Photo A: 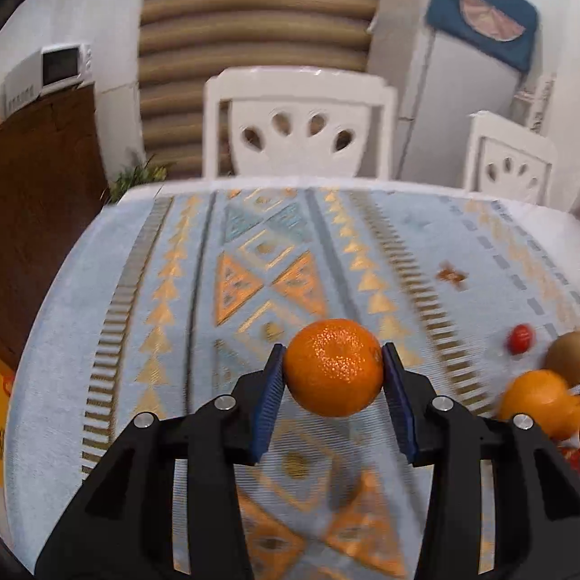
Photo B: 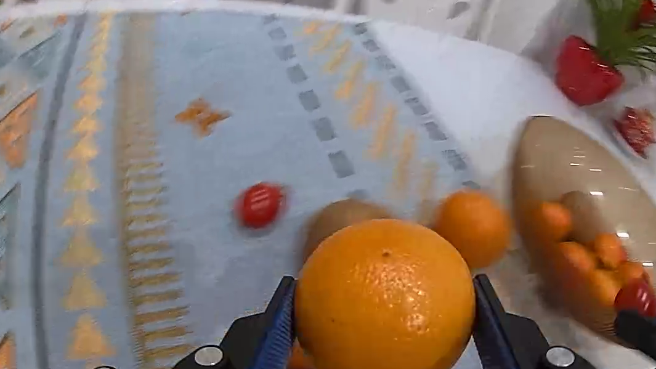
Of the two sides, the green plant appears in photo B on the right.
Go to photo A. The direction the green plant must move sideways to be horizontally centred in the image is right.
